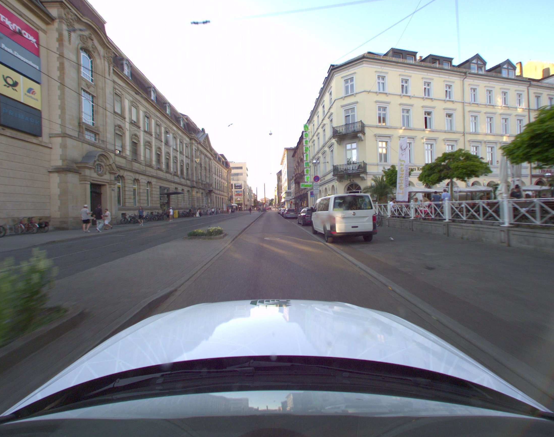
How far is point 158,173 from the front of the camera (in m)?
36.6

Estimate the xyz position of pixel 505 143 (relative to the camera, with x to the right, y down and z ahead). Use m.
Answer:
(7.38, -2.40, 8.18)

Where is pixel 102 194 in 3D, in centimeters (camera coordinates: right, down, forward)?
(-1715, -237, 2331)

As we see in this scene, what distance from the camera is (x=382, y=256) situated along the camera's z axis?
22.9 ft

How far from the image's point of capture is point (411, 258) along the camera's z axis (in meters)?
6.67

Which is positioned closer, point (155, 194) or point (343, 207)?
point (343, 207)

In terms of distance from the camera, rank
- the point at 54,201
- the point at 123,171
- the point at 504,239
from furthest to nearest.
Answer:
the point at 123,171 → the point at 54,201 → the point at 504,239

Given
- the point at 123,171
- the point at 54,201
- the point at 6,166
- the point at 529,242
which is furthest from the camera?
the point at 123,171

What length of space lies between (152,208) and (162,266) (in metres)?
31.7

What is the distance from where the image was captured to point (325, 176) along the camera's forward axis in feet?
103

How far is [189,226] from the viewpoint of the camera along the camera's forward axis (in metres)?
19.6

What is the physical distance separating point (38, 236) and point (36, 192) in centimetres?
790

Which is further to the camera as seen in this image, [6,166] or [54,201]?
[54,201]

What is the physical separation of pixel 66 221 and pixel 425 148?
34.0m

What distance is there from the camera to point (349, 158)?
30.0 metres

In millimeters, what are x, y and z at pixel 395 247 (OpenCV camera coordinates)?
(3910, 927, 8377)

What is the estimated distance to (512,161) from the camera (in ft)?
26.1

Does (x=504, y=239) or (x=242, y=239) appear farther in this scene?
(x=242, y=239)

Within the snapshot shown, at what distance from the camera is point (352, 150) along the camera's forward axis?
82.0 feet

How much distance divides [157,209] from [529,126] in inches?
1486

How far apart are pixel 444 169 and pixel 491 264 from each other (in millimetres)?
6619

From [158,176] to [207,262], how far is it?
3424cm

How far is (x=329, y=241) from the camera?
33.7 feet
